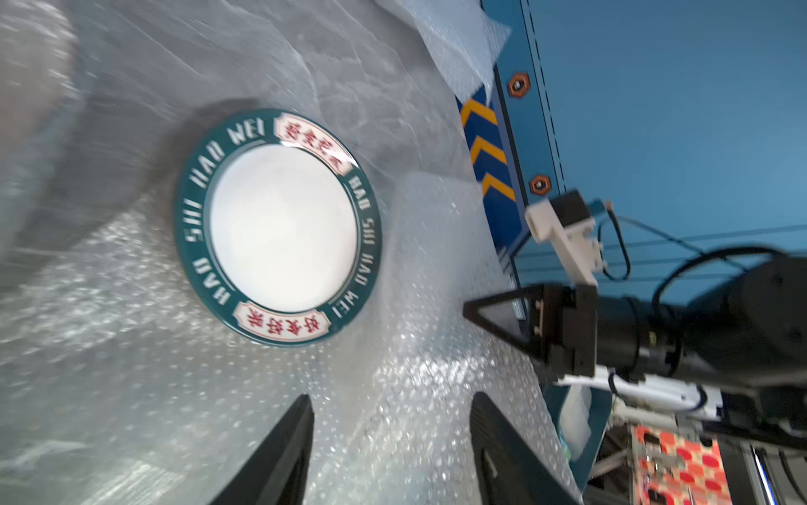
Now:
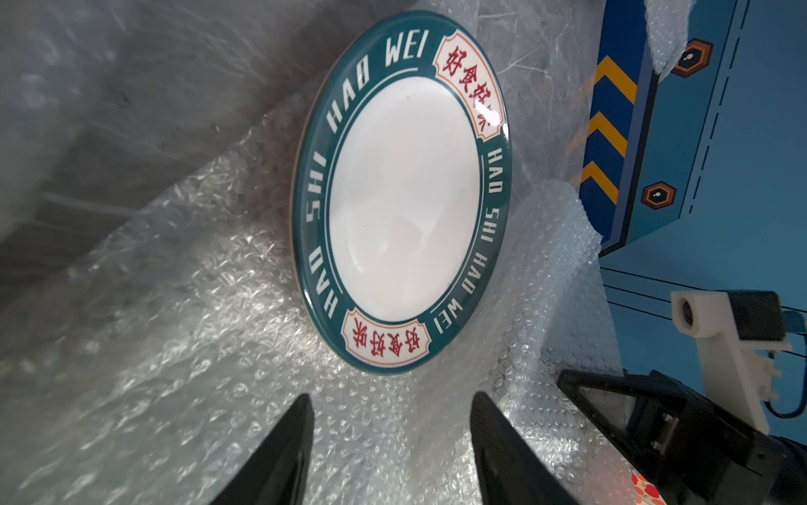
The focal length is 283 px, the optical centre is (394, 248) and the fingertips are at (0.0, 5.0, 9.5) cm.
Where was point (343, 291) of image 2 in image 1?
[234, 289]
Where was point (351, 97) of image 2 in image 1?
[210, 165]
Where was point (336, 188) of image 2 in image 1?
[213, 220]
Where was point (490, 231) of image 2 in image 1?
[370, 236]
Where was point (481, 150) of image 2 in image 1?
[342, 181]
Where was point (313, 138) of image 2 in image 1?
[177, 190]
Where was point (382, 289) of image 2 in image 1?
[273, 284]
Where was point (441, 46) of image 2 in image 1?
[276, 124]
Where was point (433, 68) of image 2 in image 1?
[277, 138]
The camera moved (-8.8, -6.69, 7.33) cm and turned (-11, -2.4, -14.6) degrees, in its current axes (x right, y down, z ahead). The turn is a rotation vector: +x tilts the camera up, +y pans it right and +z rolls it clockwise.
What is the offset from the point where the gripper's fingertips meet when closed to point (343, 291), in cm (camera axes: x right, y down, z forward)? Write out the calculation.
Match in image 1: (234, 289)
Lens distortion: small
Corrected for the turn = (234, 289) rotated by (11, 2.4, 14.6) degrees = (250, 195)
Disparity in y = 195 − 291 = -96 px
Pixels from centre = 195 − 248 = -53 px
Depth = (focal length × move down − pixels from centre × move ahead) ÷ disparity = (283 × (-6.69) − (-53) × 7.33) ÷ (-96) = (-1893.27 − (-388.49)) ÷ (-96) = -1504.78 ÷ (-96) = 15.7 cm
Right of the camera ≈ -2.8 cm
Down from the camera ≈ 2.2 cm
From the fingertips = (right, down, depth) − fingertips = (-2.8, 2.2, 15.7) − (0.0, 5.0, 9.5) = (-2.8, -2.8, 6.2) cm
Would the fingertips close on that exact spot? no
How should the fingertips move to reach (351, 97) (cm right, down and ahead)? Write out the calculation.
Match in image 1: (210, 165)
Lens distortion: small
Corrected for the turn = (210, 165) rotated by (11, 2.4, 14.6) degrees = (245, 58)
Disparity in x = 245 − 351 = -106 px
Pixels from centre = 245 − 394 = -149 px
Depth = (focal length × move right − pixels from centre × move ahead) ÷ disparity = (283 × (-8.8) − (-149) × 7.33) ÷ (-106) = (-2490.4 − (-1092.17)) ÷ (-106) = -1398.23 ÷ (-106) = 13.2 cm
Right of the camera ≈ -2.0 cm
Down from the camera ≈ -6.6 cm
From the fingertips = (right, down, depth) − fingertips = (-2.0, -6.6, 13.2) − (0.0, 5.0, 9.5) = (-2.0, -11.6, 3.7) cm
Would the fingertips close on that exact spot? no
